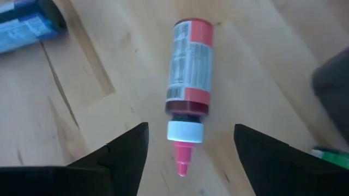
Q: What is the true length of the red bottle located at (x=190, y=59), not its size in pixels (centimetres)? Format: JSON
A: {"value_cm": 11.9}
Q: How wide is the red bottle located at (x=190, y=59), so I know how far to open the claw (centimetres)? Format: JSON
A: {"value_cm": 3.2}
